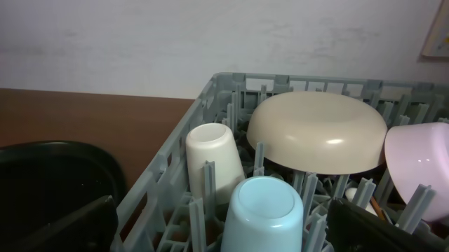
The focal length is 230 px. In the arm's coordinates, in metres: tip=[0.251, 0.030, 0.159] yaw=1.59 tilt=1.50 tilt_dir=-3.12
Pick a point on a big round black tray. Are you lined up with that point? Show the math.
Big round black tray: at (48, 174)
Going straight down, the gripper lands: below the image
Error right in the image ≈ -0.285 m
Error up in the image ≈ 0.216 m
Image right, in the arm's axes = (cos(yaw), sin(yaw)) = (cos(1.59), sin(1.59)) = (-0.019, 1.000)
Image up, in the arm's axes = (-sin(yaw), cos(yaw)) = (-1.000, -0.019)
Move = error right · image right + error up · image up = -0.285 · (-0.019, 1.000) + 0.216 · (-1.000, -0.019) = (-0.211, -0.289) m
Goal = tip + move = (0.251, 0.030) + (-0.211, -0.289) = (0.040, -0.259) m
Distance to move = √((-0.211)² + (-0.289)²) = 0.358 m
Lined up (within 0.02 m)? 0.358 ≥ 0.02, so no
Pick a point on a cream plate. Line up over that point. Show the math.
Cream plate: at (316, 129)
Going straight down, the gripper lands: below the image
Error right in the image ≈ 0.118 m
Error up in the image ≈ 0.184 m
Image right, in the arm's axes = (cos(yaw), sin(yaw)) = (cos(1.59), sin(1.59)) = (-0.019, 1.000)
Image up, in the arm's axes = (-sin(yaw), cos(yaw)) = (-1.000, -0.019)
Move = error right · image right + error up · image up = 0.118 · (-0.019, 1.000) + 0.184 · (-1.000, -0.019) = (-0.186, 0.115) m
Goal = tip + move = (0.251, 0.030) + (-0.186, 0.115) = (0.065, 0.145) m
Distance to move = √((-0.186)² + 0.115²) = 0.219 m
Lined up before the move (within 0.02 m)? 0.219 ≥ 0.02, so no
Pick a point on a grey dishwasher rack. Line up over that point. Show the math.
Grey dishwasher rack: at (175, 151)
Going straight down, the gripper lands: below the image
Error right in the image ≈ -0.058 m
Error up in the image ≈ 0.162 m
Image right, in the arm's axes = (cos(yaw), sin(yaw)) = (cos(1.59), sin(1.59)) = (-0.019, 1.000)
Image up, in the arm's axes = (-sin(yaw), cos(yaw)) = (-1.000, -0.019)
Move = error right · image right + error up · image up = -0.058 · (-0.019, 1.000) + 0.162 · (-1.000, -0.019) = (-0.161, -0.061) m
Goal = tip + move = (0.251, 0.030) + (-0.161, -0.061) = (0.090, -0.031) m
Distance to move = √((-0.161)² + (-0.061)²) = 0.172 m
Lined up before the move (within 0.02 m)? 0.172 ≥ 0.02, so no
